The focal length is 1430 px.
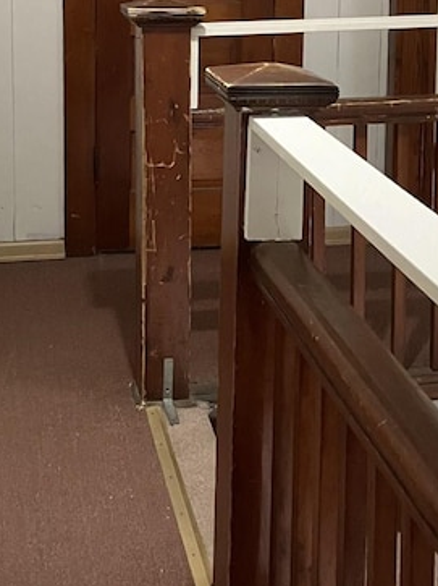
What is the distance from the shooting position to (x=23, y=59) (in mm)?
4893

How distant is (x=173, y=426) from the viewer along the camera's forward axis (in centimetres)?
350

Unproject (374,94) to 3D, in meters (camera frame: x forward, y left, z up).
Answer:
(5.19, -0.57, 0.72)

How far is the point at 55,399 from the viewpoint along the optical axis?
3681mm

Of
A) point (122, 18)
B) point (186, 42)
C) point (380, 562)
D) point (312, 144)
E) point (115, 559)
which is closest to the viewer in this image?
point (380, 562)

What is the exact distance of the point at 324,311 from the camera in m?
1.77

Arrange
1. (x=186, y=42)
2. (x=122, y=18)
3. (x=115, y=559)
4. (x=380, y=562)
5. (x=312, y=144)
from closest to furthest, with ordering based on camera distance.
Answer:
(x=380, y=562) < (x=312, y=144) < (x=115, y=559) < (x=186, y=42) < (x=122, y=18)

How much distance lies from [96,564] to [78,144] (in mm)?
2415

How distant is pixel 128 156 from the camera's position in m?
5.06

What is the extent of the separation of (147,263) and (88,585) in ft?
3.46

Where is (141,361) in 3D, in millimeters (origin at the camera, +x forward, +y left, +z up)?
(3638, 196, -172)

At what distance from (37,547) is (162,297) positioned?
2.94 ft

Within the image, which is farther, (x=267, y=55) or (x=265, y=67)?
(x=267, y=55)

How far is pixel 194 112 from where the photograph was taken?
3546mm

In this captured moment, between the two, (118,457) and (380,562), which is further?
(118,457)

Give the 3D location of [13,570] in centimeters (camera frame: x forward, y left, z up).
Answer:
(279, 39, -53)

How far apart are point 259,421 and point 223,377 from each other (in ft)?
0.36

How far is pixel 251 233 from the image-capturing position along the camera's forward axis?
2.10 metres

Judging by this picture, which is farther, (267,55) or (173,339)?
(267,55)

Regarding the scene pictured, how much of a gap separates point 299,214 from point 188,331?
60.9 inches

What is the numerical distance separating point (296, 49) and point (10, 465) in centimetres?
229

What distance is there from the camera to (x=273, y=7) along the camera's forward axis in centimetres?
500

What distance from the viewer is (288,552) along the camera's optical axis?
2146 mm
